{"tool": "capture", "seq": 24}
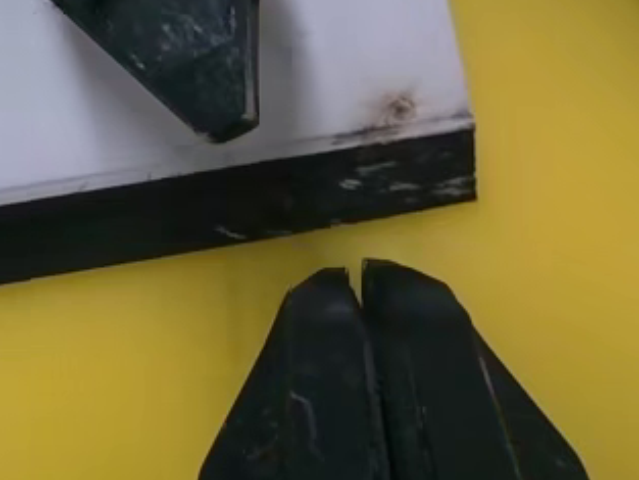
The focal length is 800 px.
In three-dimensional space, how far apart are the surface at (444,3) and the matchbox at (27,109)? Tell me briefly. Looks like 5.8 cm.
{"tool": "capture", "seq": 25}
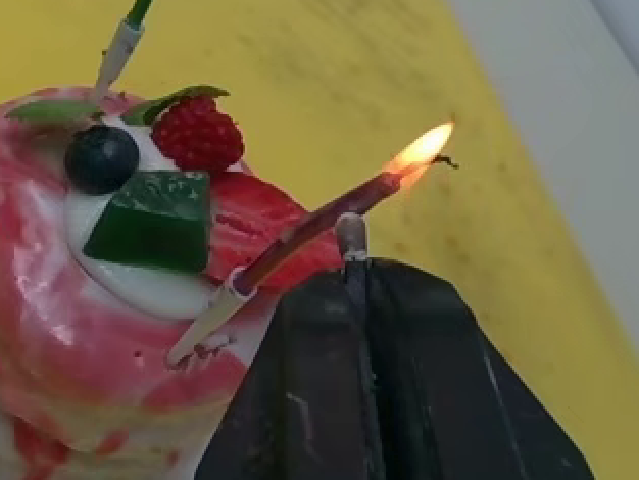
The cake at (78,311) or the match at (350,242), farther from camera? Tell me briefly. the cake
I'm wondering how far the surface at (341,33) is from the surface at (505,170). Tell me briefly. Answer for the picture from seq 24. Close to 3.1 cm.
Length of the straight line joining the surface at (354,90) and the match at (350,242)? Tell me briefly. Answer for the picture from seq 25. approx 28.1 cm
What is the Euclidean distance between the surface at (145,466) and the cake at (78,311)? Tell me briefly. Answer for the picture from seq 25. Estimated: 5.0 cm.
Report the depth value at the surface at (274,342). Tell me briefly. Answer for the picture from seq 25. Approximately 7.9 cm.
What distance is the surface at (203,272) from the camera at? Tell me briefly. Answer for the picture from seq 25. The depth is 16.2 cm.
